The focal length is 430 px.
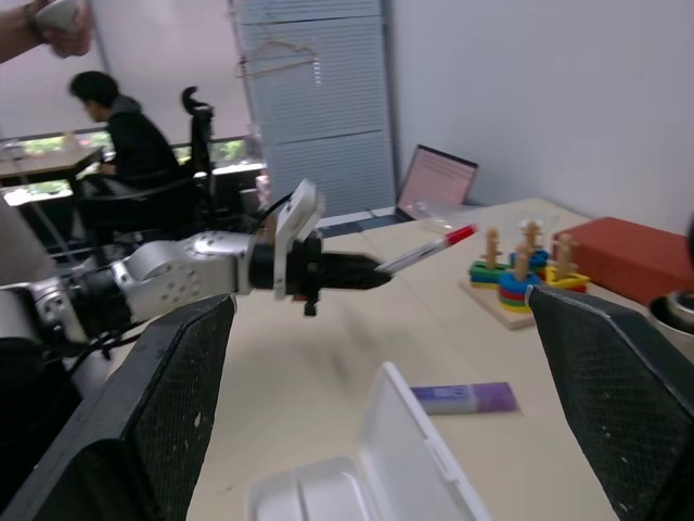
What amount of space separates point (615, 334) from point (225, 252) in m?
0.360

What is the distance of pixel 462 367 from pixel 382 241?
0.389 m

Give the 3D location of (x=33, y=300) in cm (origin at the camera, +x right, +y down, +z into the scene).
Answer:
(-24.6, 2.8, 33.3)

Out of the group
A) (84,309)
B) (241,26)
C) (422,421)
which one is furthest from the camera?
(241,26)

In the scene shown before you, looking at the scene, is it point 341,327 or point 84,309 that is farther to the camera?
point 341,327

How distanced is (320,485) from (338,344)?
0.188 meters

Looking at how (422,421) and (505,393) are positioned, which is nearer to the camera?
(422,421)

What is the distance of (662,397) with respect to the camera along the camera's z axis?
6.0cm

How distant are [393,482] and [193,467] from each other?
242mm

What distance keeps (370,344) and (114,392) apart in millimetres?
446

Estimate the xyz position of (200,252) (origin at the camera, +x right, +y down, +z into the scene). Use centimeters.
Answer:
(-13.1, -1.1, 39.0)

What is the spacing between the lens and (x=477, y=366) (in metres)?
0.446

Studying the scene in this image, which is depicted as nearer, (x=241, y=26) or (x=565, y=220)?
(x=565, y=220)

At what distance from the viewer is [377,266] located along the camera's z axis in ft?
1.409

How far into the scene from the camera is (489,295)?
21.80 inches

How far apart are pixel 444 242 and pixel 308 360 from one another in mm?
196

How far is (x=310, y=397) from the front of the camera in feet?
1.376

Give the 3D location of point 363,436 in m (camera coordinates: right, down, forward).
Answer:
(0.016, 0.133, 0.327)

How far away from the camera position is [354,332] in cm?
52.5

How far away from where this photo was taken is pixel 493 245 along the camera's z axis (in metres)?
0.564

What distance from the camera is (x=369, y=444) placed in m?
0.320

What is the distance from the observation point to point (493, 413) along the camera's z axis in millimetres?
386

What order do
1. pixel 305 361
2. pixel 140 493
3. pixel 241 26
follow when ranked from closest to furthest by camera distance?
pixel 140 493 < pixel 305 361 < pixel 241 26
